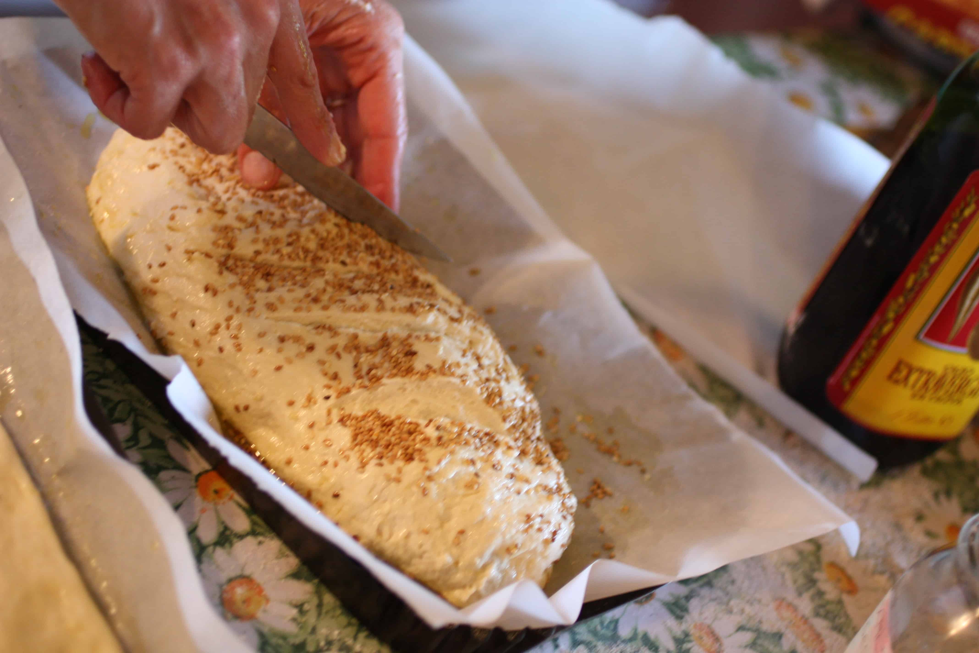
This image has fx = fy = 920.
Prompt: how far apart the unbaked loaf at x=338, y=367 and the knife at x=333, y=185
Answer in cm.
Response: Approx. 8.5 centimetres

